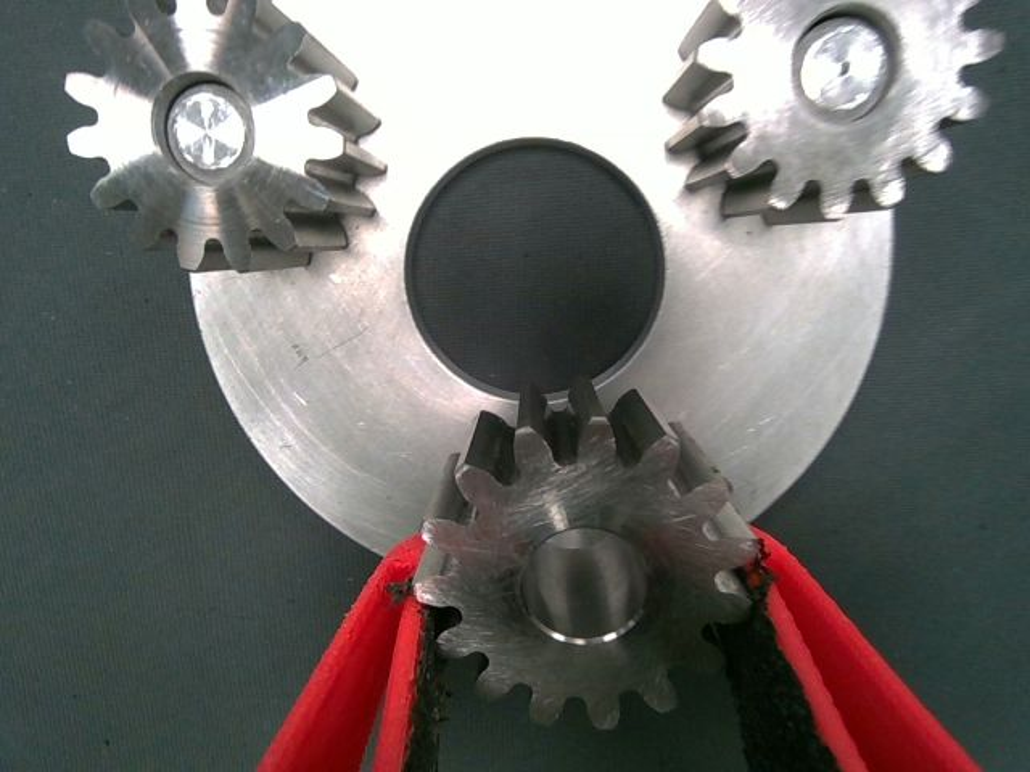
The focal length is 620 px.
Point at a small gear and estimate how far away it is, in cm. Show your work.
Location: (559, 510)
Opposite edges: (446, 481), (707, 624)
Size in the image = sqrt((707 - 446)**2 + (624 - 481)**2) = 298 px
Physical size ~ 3.7 cm
Depth = focal length * physical size / size in the image = 620 * 3.7 / 298 = 7.7 cm
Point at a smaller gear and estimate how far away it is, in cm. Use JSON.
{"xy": [813, 100], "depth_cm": 8.8}
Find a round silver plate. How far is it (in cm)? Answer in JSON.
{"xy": [757, 349], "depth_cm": 12.4}
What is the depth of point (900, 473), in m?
0.14
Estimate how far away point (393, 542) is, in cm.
13.5
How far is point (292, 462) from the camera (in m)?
0.13
